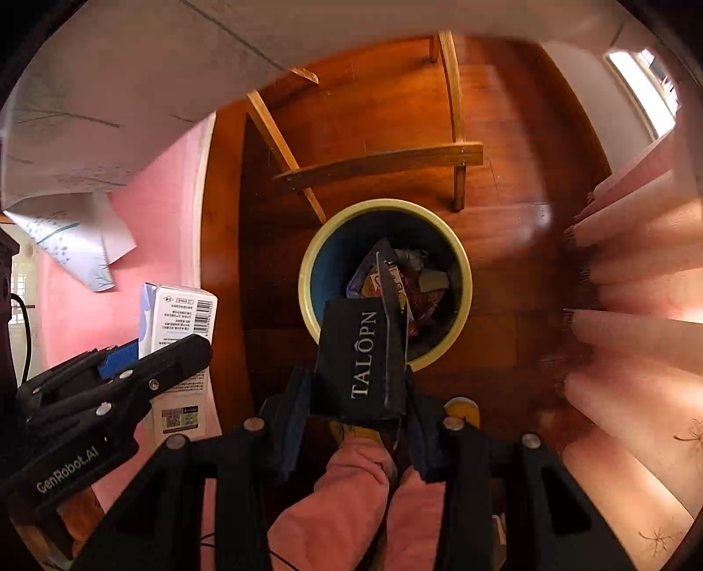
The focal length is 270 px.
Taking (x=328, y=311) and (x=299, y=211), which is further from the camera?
(x=299, y=211)

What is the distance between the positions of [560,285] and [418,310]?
34.1 cm

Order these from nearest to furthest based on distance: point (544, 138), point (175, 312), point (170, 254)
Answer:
point (175, 312) < point (170, 254) < point (544, 138)

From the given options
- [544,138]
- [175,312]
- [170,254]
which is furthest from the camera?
[544,138]

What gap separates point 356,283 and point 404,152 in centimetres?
25.3

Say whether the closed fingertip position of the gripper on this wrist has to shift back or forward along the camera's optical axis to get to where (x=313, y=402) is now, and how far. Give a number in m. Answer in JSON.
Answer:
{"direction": "back", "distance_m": 0.020}

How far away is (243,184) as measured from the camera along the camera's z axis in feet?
2.366

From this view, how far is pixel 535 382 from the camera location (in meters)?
0.485

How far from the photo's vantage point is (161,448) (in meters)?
0.059

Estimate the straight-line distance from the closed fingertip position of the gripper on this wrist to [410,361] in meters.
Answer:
0.232

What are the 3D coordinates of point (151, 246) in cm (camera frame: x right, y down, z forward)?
(-30.1, -8.4, 31.5)

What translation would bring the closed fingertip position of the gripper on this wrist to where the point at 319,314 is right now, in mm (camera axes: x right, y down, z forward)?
(-51, -20, 272)

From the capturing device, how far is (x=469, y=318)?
533 millimetres

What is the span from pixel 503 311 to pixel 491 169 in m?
0.325

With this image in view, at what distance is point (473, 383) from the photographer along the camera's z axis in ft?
1.748

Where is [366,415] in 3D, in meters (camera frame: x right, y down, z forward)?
(0.005, 0.044, 0.099)

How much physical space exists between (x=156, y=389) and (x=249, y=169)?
2.640 feet

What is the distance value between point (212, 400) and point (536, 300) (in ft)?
2.247

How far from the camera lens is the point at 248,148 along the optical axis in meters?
0.720

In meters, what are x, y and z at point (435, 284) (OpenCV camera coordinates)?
(0.158, -0.034, 0.494)

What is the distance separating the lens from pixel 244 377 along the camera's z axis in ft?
2.269

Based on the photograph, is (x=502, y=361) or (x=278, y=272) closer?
(x=502, y=361)

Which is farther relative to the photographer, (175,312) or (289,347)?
(289,347)

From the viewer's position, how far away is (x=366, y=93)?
0.597 meters

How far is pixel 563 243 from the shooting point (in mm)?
457

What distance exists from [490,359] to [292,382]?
534 millimetres

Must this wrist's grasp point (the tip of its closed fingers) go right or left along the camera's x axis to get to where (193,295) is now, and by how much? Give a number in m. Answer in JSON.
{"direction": "left", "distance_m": 0.078}
